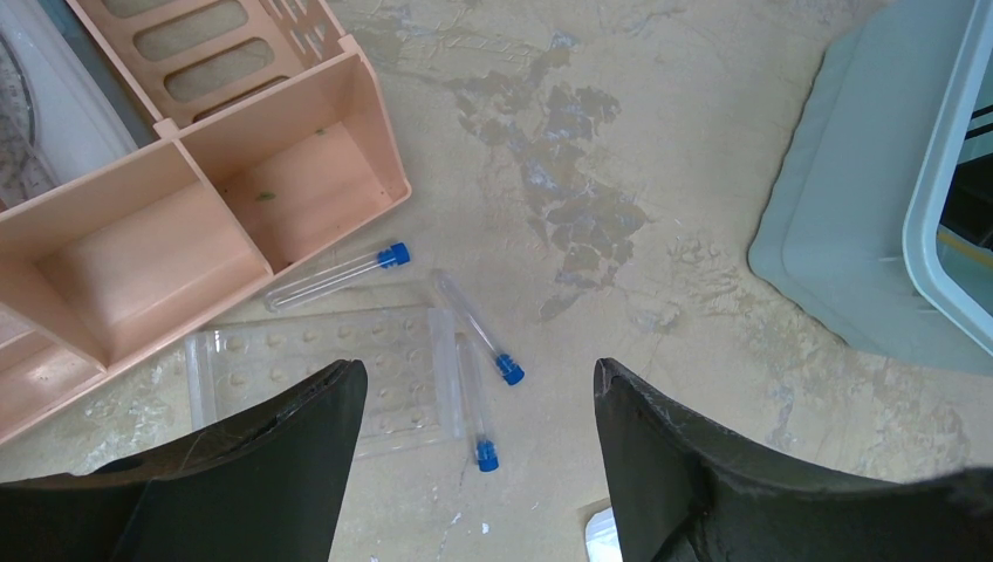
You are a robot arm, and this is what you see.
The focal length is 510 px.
Q: In which horizontal direction must the peach slotted organizer at (150, 242) be translated to be centred in the frame?
A: right
Q: For the cap at (395, 256) to end up at the peach slotted organizer at (150, 242), does it shift right or left?
A: left
